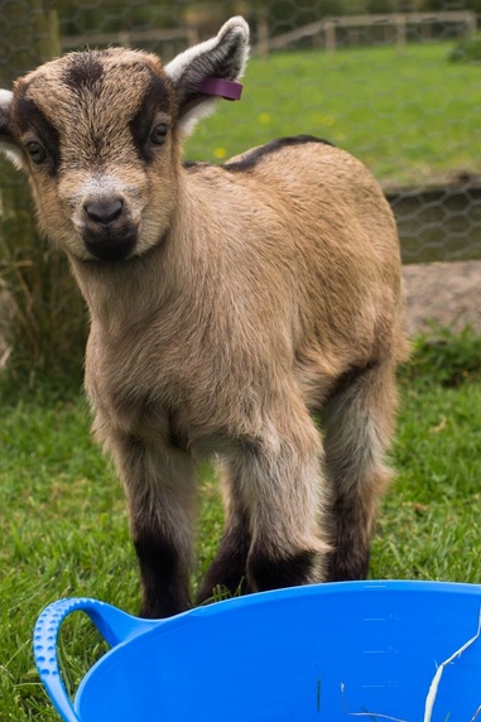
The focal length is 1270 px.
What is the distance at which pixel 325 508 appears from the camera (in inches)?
144

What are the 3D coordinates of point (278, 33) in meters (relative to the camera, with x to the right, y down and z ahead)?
(0.71, -6.07, 23.78)

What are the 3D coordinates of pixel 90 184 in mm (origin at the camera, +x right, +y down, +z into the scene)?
(-331, -388, 2840)

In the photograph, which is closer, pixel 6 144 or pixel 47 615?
pixel 47 615

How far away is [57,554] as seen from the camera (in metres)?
3.85

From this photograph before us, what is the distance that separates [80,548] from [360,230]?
50.7 inches

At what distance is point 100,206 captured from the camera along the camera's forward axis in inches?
110

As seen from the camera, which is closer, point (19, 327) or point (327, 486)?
point (327, 486)

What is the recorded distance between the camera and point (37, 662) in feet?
7.07

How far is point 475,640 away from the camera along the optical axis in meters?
2.66

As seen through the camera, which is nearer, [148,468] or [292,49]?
[148,468]

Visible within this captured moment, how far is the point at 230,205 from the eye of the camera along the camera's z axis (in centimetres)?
342

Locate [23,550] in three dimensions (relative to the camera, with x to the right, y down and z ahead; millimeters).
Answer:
(-667, 585, 3910)

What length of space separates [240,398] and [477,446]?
1.76 metres

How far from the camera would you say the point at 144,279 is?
3.11 metres

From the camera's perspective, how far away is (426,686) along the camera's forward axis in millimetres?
2779

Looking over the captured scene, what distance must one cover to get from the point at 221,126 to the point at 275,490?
28.4 ft

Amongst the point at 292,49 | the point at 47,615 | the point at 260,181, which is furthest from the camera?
the point at 292,49

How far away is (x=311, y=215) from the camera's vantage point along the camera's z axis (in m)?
3.64

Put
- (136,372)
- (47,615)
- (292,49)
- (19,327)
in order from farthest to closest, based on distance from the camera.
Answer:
(292,49) > (19,327) > (136,372) > (47,615)

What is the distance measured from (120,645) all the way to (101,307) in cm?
100

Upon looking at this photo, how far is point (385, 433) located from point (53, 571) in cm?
107

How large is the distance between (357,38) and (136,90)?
16.0 m
